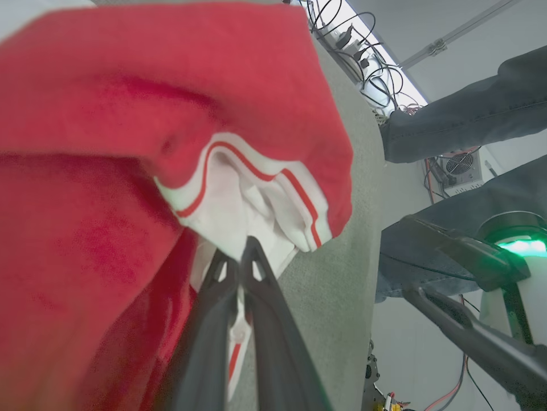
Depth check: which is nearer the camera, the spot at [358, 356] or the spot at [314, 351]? spot at [314, 351]
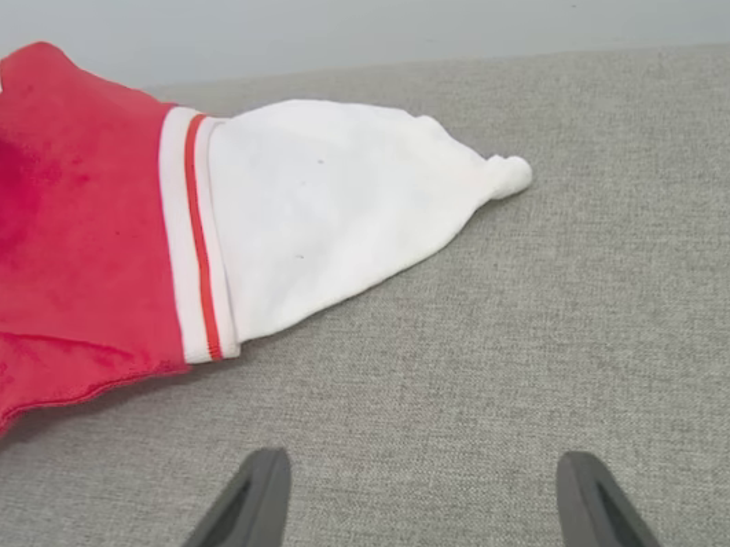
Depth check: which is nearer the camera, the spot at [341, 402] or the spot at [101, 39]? spot at [341, 402]
